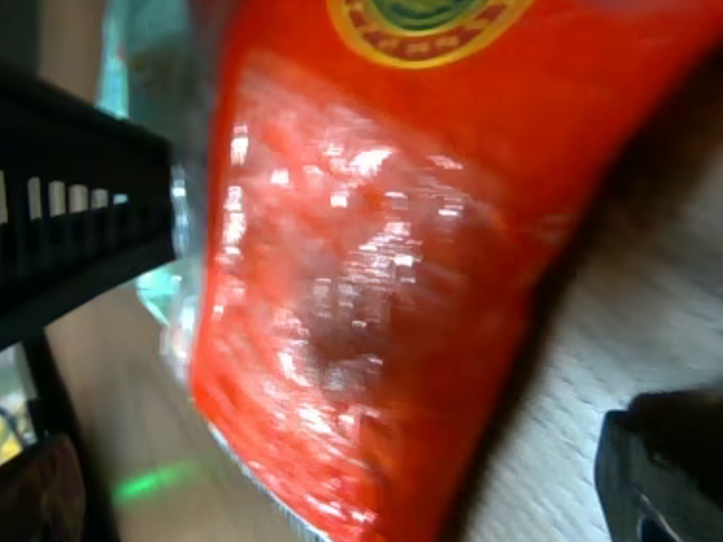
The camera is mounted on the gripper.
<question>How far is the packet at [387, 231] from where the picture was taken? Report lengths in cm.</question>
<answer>8.7</answer>
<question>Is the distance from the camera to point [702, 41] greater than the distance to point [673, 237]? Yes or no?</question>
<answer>No</answer>
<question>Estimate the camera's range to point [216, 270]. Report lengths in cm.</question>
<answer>11.5</answer>
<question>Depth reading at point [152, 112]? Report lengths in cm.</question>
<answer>14.8</answer>
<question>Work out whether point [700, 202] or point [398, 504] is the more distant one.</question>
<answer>point [398, 504]</answer>
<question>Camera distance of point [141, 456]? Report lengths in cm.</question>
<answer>32.4</answer>
